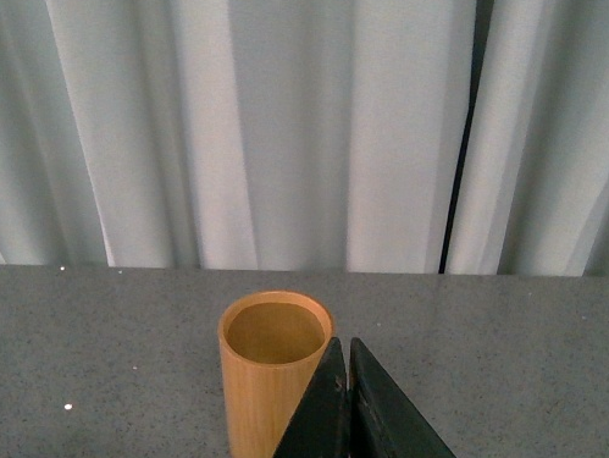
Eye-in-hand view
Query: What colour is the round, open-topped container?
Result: The container is orange-brown.
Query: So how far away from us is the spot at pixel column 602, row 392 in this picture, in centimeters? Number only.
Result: 45.4
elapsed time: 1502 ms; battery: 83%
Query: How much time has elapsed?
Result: The elapsed time is 1502 ms.
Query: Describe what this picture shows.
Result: An orange-brown cup-like container stands on a dark grey surface in front of a pale curtain, with the dark tips of a gripper at the bottom edge.
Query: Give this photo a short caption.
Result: Gripper near an orange-brown cup
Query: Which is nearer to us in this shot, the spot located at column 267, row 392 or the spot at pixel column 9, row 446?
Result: spot located at column 267, row 392
